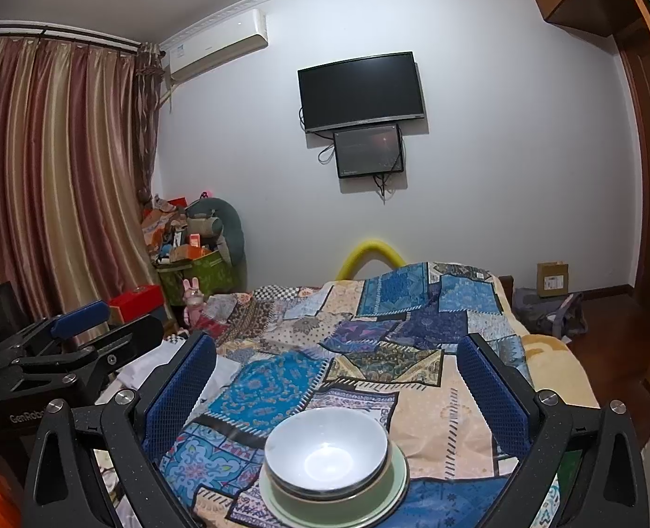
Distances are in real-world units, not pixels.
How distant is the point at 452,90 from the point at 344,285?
134.3 cm

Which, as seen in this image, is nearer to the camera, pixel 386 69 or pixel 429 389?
pixel 429 389

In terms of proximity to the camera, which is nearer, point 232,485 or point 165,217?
point 232,485

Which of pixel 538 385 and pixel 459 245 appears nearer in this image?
pixel 538 385

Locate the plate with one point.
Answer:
[295, 519]

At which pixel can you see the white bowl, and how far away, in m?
(327,449), 0.331 m

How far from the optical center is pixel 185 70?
1721 mm

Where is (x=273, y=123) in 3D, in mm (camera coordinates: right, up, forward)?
(-352, 933, 1754)

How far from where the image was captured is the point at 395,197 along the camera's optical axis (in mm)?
1688

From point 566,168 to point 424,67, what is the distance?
3.684ft

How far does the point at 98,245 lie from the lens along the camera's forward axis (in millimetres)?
1425

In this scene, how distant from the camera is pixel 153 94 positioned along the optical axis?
1.803 m

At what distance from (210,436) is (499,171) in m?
1.848

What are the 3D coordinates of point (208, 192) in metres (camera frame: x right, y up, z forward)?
(-0.887, 0.538, 2.021)

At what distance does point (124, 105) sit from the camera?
1606 mm

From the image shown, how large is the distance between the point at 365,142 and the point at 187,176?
4.640 feet

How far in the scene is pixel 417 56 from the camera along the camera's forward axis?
1.379m

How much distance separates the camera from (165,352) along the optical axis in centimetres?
88.4

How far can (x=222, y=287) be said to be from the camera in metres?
1.859
